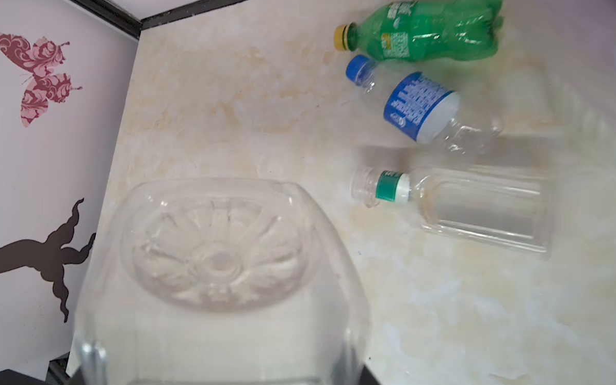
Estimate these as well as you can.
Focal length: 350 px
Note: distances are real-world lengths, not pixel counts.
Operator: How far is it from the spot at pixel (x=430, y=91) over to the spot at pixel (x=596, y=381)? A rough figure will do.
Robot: 24 centimetres.
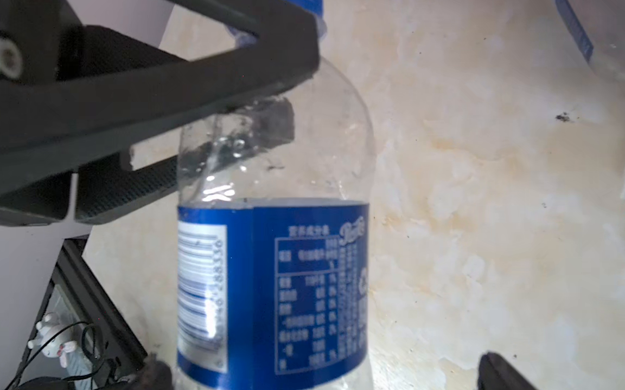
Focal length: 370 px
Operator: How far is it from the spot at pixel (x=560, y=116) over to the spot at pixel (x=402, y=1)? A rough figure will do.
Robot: 17 centimetres.
